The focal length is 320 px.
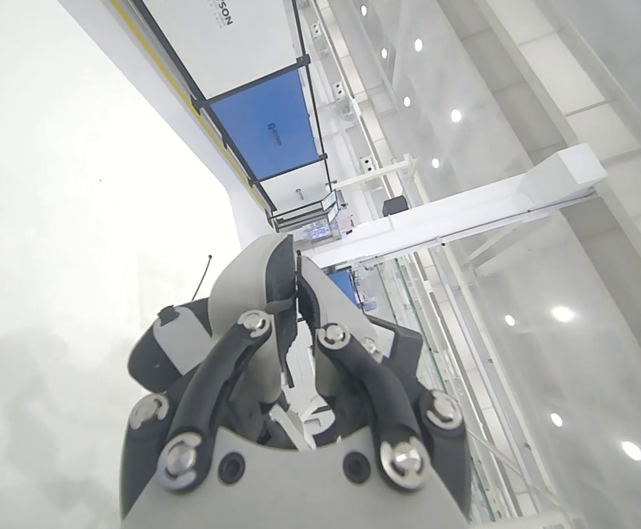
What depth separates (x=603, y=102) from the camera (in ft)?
8.220

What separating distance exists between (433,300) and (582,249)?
245.9 centimetres

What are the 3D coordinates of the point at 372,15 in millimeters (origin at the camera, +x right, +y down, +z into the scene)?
(827, -3996, 4719)

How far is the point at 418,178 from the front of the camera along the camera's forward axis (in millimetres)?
4835

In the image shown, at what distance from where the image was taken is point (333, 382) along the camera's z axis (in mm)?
92

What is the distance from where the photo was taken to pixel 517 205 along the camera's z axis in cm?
298.3

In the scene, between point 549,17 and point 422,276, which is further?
point 422,276

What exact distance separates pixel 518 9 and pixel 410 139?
2.113m

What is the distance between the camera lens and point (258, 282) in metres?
0.109

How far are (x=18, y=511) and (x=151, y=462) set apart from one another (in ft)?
0.657

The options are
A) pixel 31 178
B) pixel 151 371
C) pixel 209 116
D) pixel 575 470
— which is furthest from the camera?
pixel 575 470

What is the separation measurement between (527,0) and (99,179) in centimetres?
403.9

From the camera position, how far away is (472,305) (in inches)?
185.07

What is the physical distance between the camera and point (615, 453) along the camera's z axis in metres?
3.040

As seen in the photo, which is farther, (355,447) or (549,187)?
(549,187)

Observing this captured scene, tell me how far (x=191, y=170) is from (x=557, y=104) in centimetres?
319.7

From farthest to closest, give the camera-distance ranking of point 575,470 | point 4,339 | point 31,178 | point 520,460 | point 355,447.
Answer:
point 520,460, point 575,470, point 31,178, point 4,339, point 355,447

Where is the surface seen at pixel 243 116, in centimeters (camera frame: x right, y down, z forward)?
(-65.6, -127.0, 247.0)

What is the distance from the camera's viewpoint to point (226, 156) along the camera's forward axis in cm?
281.6

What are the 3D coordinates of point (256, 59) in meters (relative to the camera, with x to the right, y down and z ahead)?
(-0.448, -1.448, 2.025)

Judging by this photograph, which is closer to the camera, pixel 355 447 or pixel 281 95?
pixel 355 447

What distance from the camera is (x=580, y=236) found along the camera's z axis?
2.965m

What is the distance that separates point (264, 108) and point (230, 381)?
2.775 metres
